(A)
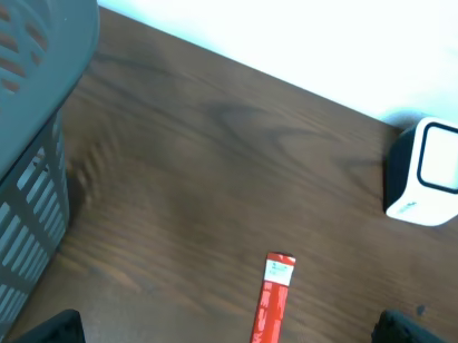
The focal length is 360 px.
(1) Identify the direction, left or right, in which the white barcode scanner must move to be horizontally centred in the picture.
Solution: left
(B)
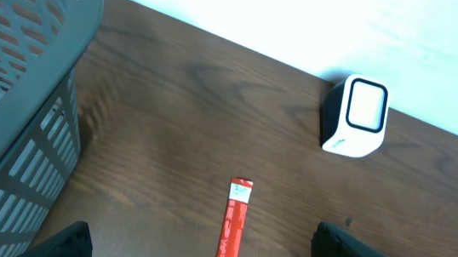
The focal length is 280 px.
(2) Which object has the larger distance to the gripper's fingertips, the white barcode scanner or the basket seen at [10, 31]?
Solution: the white barcode scanner
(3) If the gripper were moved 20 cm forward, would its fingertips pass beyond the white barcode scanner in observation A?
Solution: nope
